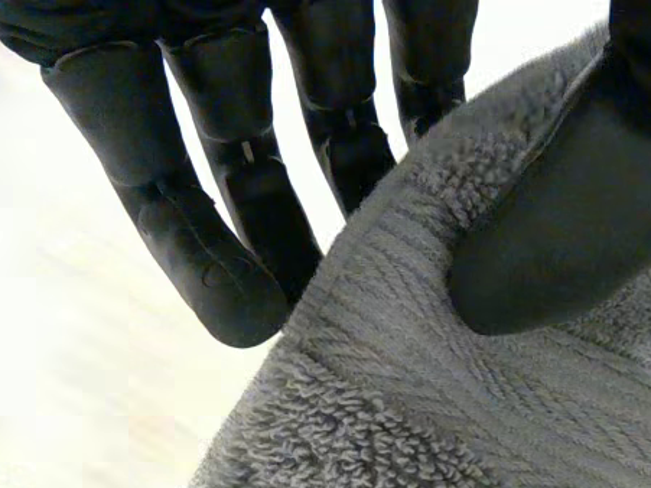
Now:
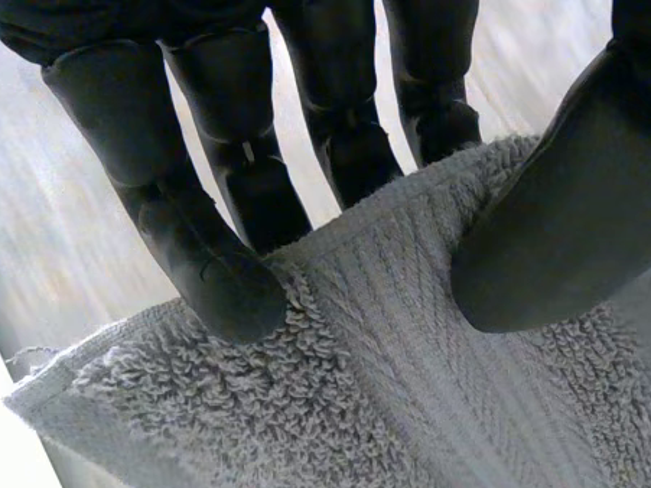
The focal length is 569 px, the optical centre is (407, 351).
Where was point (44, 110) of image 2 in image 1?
[25, 300]
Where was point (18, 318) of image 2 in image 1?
out of view
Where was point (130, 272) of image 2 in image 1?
[87, 467]
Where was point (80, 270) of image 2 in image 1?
[38, 463]
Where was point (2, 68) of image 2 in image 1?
out of view
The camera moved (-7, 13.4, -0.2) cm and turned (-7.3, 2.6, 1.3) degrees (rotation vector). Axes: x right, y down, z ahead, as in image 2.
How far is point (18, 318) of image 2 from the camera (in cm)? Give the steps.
Match in image 1: out of view, so can't triangulate
Depth by eye ≈ 56.8 cm
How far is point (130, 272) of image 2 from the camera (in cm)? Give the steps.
Match in image 1: (87, 467)
Lens distortion: small
Corrected for the turn = (87, 467) rotated by (7.3, -2.6, -1.3) degrees = (60, 403)
Shift in y = 403 - 272 = 131 px
Pixels from centre = 403 - 351 = 52 px
Depth = (focal length · move down - pixels from centre · move ahead) / shift = (569 · 13.4 - 52 · (-0.2)) / 131 = (7624.6 - (-10.4)) / 131 = 7635 / 131 = 58.3 cm
